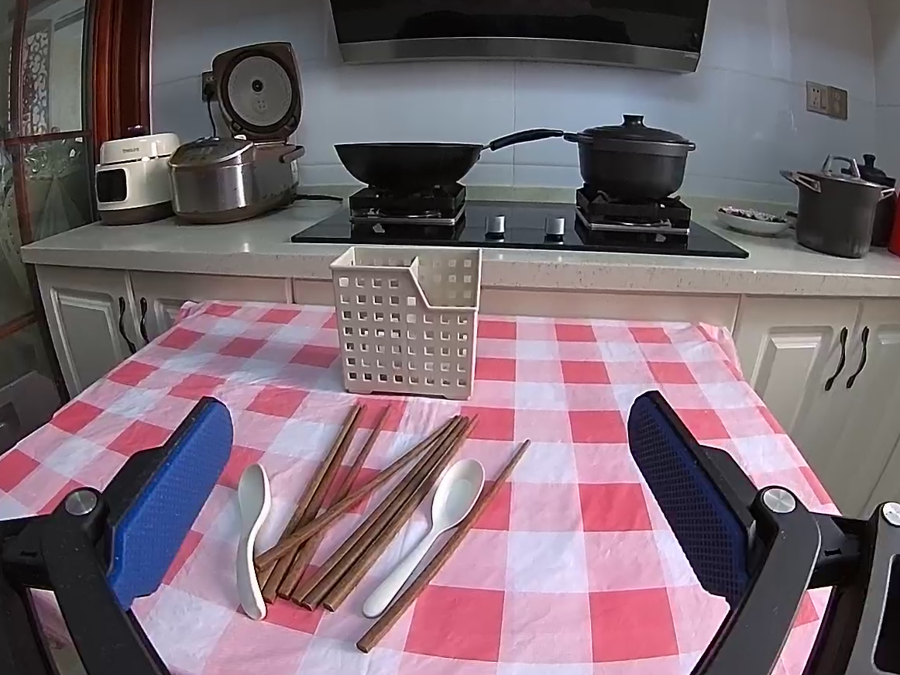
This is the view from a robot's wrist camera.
Width-wise, the white perforated utensil basket comes in at 14 cm.
The picture puts the white perforated utensil basket at a depth of 48 cm.
